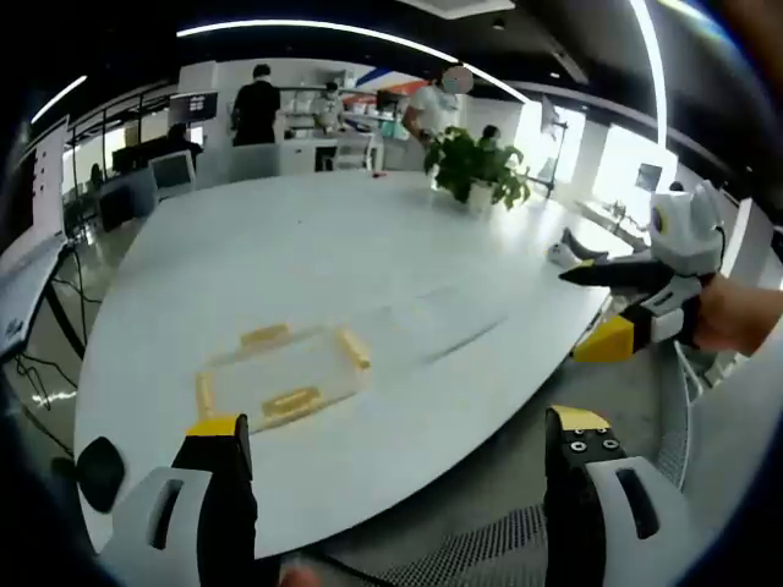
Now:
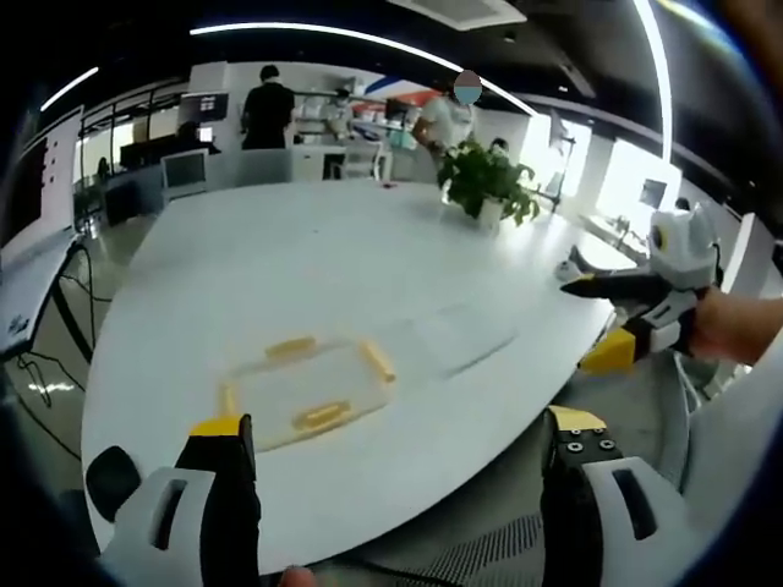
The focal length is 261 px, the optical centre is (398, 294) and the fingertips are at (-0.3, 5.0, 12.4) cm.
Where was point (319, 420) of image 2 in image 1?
[288, 406]
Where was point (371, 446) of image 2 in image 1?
[342, 434]
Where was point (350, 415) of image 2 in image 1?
[321, 402]
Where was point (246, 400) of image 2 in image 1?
[221, 390]
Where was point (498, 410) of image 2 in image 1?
[482, 397]
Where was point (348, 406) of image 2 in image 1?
[317, 392]
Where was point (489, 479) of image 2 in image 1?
[472, 469]
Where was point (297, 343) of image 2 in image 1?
[270, 331]
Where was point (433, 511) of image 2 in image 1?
[411, 501]
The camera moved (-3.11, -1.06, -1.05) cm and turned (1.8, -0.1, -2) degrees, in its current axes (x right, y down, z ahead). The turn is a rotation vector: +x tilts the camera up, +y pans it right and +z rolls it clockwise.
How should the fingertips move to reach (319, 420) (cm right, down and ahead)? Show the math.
In image 1: (288, 406)
Lens distortion: too large to triangulate
Depth by eye ≈ 22.0 cm
Right of the camera ≈ -7.6 cm
Down from the camera ≈ 12.1 cm
From the fingertips = (right, down, depth) - fingertips = (-7.6, 12.1, 22.0) - (-0.3, 5.0, 12.4) = (-7.3, 7.1, 9.6) cm
Between the fingers? no
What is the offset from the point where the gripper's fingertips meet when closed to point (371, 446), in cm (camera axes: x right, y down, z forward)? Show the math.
In image 1: (342, 434)
Lens distortion: too large to triangulate
Depth by eye ≈ 22.6 cm
Right of the camera ≈ -2.7 cm
Down from the camera ≈ 15.2 cm
From the fingertips = (right, down, depth) - fingertips = (-2.7, 15.2, 22.6) - (-0.3, 5.0, 12.4) = (-2.4, 10.2, 10.2) cm
Between the fingers? no
